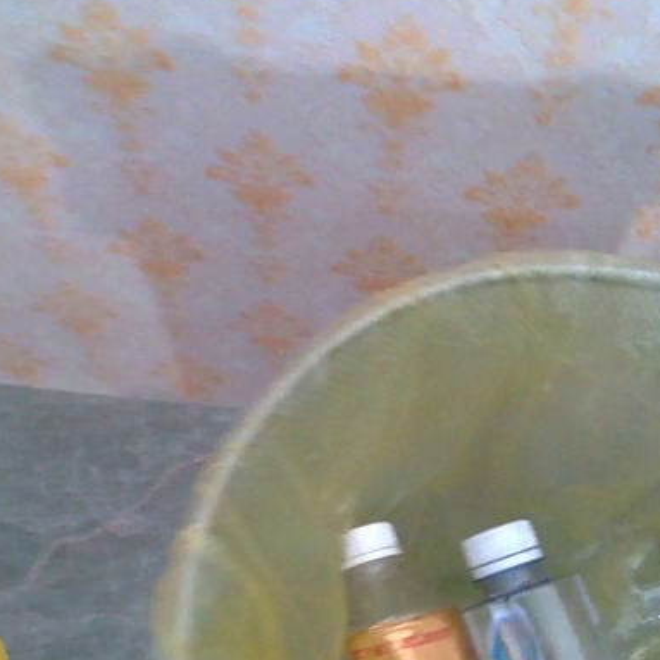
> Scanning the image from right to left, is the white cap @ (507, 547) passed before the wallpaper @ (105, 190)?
yes
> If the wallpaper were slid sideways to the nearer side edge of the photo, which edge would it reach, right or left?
left
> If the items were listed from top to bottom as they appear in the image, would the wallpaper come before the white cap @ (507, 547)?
yes
